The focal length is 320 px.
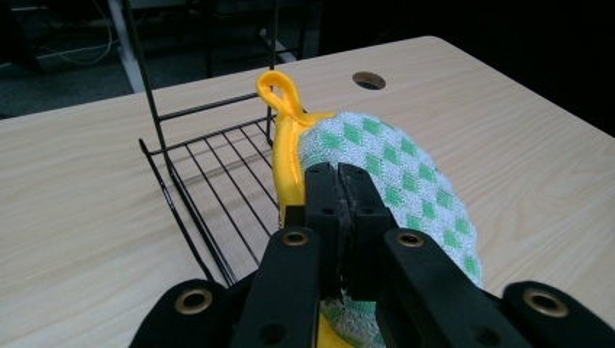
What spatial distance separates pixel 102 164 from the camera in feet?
0.972

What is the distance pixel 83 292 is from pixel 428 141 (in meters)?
0.366

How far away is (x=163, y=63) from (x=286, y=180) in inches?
68.48

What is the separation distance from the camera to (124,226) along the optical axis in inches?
10.05

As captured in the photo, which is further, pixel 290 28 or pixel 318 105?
pixel 290 28

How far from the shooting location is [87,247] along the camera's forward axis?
0.240 metres

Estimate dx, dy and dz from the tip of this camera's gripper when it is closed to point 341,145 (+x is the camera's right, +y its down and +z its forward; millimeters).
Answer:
(4, -19, 9)

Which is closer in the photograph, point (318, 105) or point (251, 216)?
point (251, 216)

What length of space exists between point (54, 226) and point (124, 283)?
8.1cm

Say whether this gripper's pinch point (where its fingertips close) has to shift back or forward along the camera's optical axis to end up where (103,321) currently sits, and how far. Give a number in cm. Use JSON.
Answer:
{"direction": "forward", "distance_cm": 9.4}

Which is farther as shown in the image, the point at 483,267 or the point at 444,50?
the point at 444,50

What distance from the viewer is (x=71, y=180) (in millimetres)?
280

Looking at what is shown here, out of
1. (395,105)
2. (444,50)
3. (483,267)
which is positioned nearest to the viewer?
(483,267)

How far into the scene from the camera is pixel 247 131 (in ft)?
1.161

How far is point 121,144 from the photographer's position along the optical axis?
0.317m

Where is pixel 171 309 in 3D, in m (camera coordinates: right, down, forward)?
(-0.024, 0.024, 0.056)

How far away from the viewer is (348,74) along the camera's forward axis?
46.9 cm

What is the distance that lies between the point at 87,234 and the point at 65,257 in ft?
0.071

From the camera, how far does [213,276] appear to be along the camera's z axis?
238 millimetres

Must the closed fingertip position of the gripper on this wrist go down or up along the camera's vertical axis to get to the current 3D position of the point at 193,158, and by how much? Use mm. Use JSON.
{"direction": "up", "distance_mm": 23}

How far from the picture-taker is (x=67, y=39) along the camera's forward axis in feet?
5.556

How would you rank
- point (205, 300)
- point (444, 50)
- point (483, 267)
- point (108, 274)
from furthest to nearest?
point (444, 50) → point (483, 267) → point (108, 274) → point (205, 300)

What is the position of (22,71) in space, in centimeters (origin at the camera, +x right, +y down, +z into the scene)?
(-133.8, -48.1, 146.8)

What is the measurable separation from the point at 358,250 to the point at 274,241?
2.3 centimetres

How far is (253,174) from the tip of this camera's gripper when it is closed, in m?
0.207

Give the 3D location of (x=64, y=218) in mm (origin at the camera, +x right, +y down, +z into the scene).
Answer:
(-198, 36, 254)

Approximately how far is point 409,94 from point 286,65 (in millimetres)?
184
